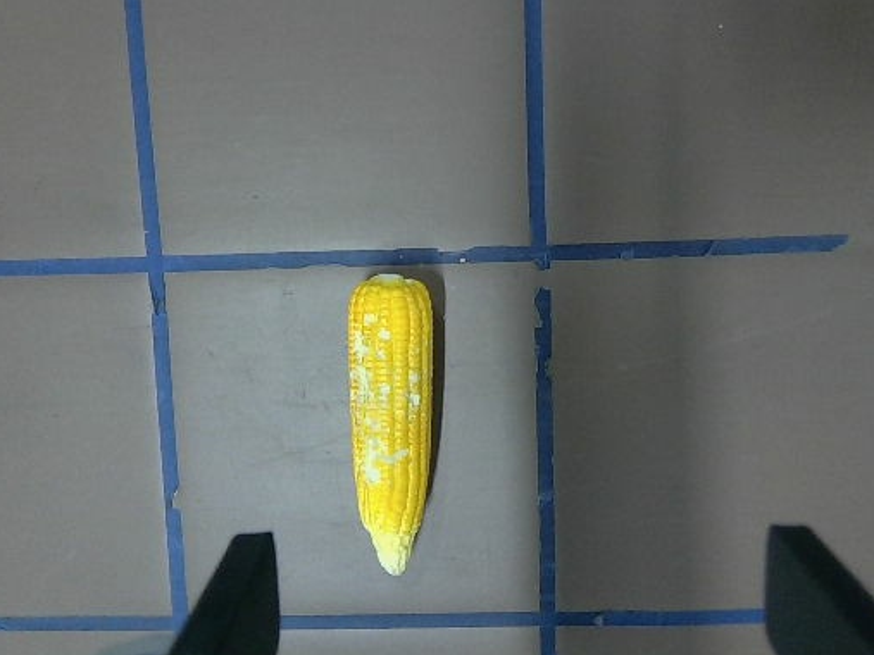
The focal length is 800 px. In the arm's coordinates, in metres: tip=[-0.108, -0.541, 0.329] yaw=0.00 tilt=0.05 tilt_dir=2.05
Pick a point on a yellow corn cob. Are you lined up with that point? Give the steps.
Yellow corn cob: at (388, 305)
Going straight down, the gripper lands at: (489, 315)
Gap right in the picture ≈ -0.057 m
Gap up in the picture ≈ 0.013 m
Picture right, in the arm's axes = (cos(yaw), sin(yaw)) = (cos(0.00), sin(0.00)) = (1.000, 0.000)
Picture up, in the arm's axes = (-sin(yaw), cos(yaw)) = (0.000, 1.000)
Move = gap right · picture right + gap up · picture up = -0.057 · (1.000, 0.000) + 0.013 · (0.000, 1.000) = (-0.057, 0.013) m
New position = tip + move = (-0.108, -0.541) + (-0.057, 0.013) = (-0.165, -0.528) m
Distance to move = √((-0.057)² + 0.013²) = 0.058 m
Lined up (within 0.02 m)? 0.058 ≥ 0.02, so no
